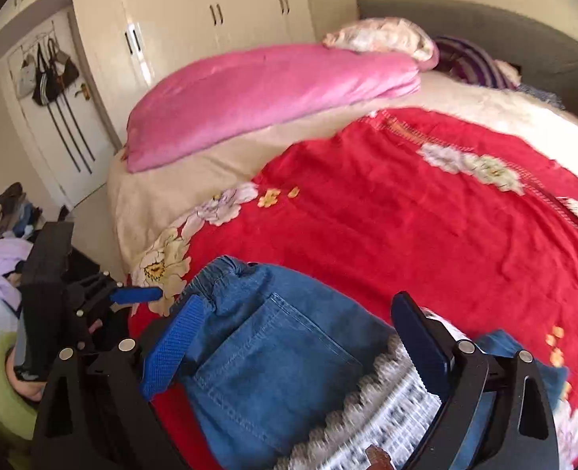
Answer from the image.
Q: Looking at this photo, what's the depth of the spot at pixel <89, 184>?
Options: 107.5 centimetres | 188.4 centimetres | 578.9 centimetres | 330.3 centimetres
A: 188.4 centimetres
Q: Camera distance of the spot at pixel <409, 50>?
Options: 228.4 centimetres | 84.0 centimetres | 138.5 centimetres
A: 84.0 centimetres
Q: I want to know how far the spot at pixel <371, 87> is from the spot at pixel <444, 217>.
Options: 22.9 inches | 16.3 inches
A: 22.9 inches
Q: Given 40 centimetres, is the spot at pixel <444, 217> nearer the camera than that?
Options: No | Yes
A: Yes
